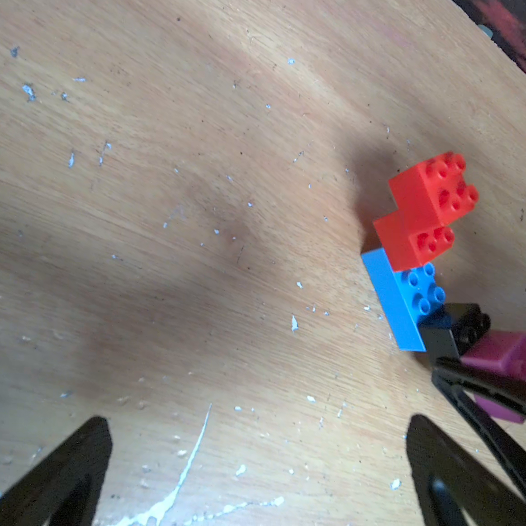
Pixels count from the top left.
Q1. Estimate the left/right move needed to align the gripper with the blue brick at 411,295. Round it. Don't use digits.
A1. Right ten centimetres

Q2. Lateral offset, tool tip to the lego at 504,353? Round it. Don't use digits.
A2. Right thirteen centimetres

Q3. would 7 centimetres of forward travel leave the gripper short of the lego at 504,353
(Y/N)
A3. N

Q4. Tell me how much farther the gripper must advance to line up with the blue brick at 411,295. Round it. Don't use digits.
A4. Nine centimetres

